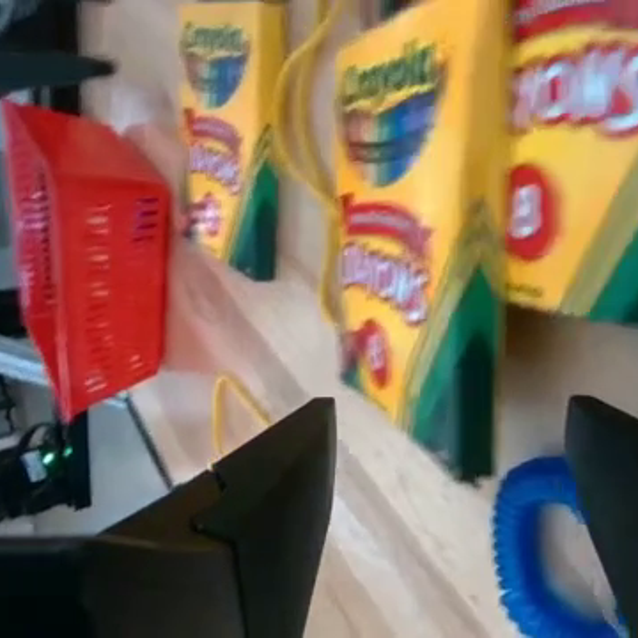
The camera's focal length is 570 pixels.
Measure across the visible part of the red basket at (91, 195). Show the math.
Physical size: about 15.8 cm
Edges: (81, 117), (110, 395)
Size in pixels = sqrt((110 - 81)^2 + (395 - 117)^2) = 280 px
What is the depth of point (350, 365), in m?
0.168
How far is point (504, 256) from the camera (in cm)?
11.4
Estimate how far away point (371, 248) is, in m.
0.145
